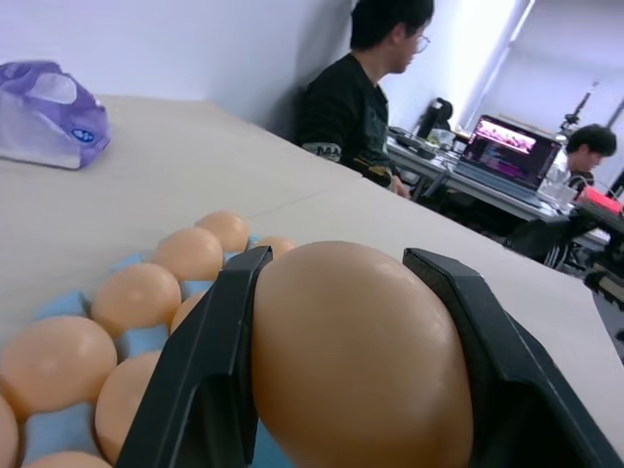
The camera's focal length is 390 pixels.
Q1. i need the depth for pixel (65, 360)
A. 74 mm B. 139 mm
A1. B

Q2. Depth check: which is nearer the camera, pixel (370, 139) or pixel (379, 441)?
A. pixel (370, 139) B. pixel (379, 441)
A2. B

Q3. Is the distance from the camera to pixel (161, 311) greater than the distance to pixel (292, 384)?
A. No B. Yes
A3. B

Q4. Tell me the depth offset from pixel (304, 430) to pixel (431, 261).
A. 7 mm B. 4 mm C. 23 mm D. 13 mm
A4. C

